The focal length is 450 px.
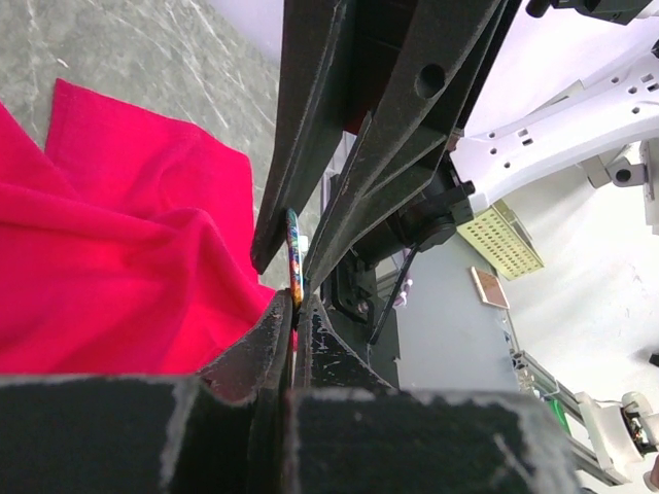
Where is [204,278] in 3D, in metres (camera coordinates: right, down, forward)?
(-0.071, 0.018, 0.249)

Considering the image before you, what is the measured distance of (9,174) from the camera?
238 millimetres

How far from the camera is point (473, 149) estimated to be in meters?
0.424

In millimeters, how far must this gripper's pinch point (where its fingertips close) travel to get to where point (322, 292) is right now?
292

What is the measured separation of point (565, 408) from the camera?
908 mm

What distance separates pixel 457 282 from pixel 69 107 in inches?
24.88

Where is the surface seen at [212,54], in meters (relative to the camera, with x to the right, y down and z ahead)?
(-0.129, -0.214, 0.488)

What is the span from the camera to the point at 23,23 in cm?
30.8

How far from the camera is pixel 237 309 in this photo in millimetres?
272

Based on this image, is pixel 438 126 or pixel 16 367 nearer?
pixel 438 126

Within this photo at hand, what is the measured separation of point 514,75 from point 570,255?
85.0cm

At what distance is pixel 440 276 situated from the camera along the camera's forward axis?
0.715 m

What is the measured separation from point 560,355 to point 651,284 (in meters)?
0.542

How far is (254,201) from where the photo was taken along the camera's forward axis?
1.396 ft

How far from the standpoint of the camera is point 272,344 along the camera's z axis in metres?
0.096

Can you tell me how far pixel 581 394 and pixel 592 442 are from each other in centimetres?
11.0

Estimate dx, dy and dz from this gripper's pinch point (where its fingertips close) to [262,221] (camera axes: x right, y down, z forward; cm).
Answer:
(-1.4, -2.7, 0.5)

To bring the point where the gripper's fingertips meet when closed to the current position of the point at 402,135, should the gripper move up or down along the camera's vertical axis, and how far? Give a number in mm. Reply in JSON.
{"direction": "up", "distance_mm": 52}

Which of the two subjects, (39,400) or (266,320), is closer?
(39,400)

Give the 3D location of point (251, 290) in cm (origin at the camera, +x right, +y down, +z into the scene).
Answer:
(-4.5, 2.6, 25.9)

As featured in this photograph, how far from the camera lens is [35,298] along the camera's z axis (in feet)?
0.692

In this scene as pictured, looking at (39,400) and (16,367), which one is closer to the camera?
(39,400)

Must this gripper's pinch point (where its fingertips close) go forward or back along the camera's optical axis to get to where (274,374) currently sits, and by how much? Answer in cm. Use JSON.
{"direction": "back", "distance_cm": 6.9}

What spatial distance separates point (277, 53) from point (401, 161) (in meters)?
0.545

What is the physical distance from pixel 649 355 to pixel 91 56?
2.367 metres

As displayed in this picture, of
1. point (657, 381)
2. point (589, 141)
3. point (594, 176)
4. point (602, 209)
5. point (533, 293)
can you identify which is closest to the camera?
point (589, 141)

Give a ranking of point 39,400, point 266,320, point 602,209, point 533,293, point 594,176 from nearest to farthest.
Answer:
point 39,400 < point 266,320 < point 594,176 < point 602,209 < point 533,293
